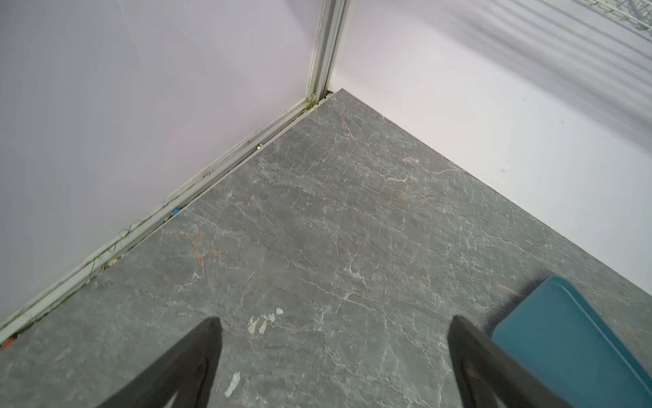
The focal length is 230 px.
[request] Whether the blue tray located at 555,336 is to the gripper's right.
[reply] yep
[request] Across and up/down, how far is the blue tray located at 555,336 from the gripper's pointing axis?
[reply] 30.9 cm right, 20.6 cm down
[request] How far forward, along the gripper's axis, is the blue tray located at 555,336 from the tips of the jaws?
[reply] 13.7 cm
